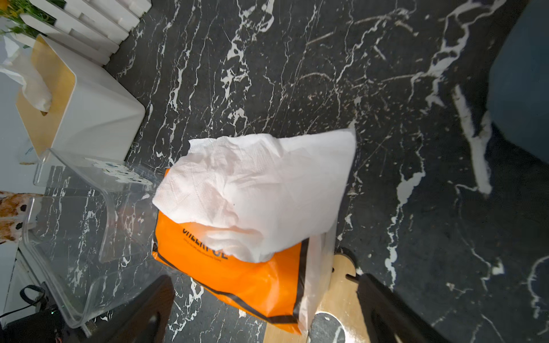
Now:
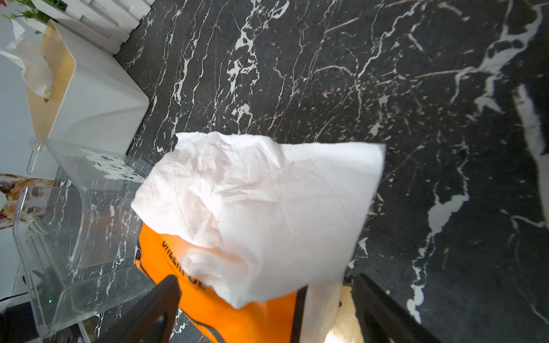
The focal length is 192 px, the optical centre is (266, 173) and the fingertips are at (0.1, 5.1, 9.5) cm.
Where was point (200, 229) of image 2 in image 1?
[217, 213]
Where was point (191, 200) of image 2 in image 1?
[208, 190]
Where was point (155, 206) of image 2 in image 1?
[175, 199]
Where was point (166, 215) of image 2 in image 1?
[186, 205]
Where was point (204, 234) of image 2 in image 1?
[221, 217]
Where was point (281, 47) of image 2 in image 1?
[269, 57]
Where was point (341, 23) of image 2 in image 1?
[319, 36]
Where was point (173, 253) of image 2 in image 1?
[195, 236]
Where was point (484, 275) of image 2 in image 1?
[438, 231]
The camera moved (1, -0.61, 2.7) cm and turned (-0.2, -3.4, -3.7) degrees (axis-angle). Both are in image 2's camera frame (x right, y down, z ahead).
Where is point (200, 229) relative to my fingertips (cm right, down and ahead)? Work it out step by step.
Match in image 1: (217, 213)
Lens distortion: small
With the camera's turn undone = (217, 213) rotated by (0.2, 3.4, 3.7) degrees = (227, 209)
Shift in x = 227 - 200 = 27 px
Pixels from centre = 227 - 266 = -39 px
Depth = (focal length × move right - pixels from centre × move ahead) / shift = (192 × 1 - (-39) × 2.7) / 27 = (192 - (-105.3)) / 27 = 297.3 / 27 = 11.0 cm
Right of the camera ≈ -3.8 cm
Down from the camera ≈ 2.9 cm
Offset = (right, down, depth) - fingertips = (-3.8, 2.9, 11.0) - (0.1, 5.1, 9.5) = (-3.9, -2.2, 1.5) cm
Between the fingers? no
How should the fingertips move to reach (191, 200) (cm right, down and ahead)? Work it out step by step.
Match in image 1: (208, 190)
Lens distortion: small
With the camera's turn undone = (208, 190) rotated by (0.2, 3.4, 3.7) degrees = (219, 186)
Shift in x = 219 - 191 = 28 px
Pixels from centre = 219 - 266 = -47 px
Depth = (focal length × move right - pixels from centre × move ahead) / shift = (192 × 1 - (-47) × 2.7) / 28 = (192 - (-126.9)) / 28 = 318.9 / 28 = 11.4 cm
Right of the camera = (x - centre x) × depth / focal length = (191 - 266) × 11.4 / 192 = -4.5 cm
Down from the camera = (y - centre y) × depth / focal length = (200 - 173) × 11.4 / 192 = 1.6 cm
Offset = (right, down, depth) - fingertips = (-4.5, 1.6, 11.4) - (0.1, 5.1, 9.5) = (-4.6, -3.5, 1.9) cm
Between the fingers? no
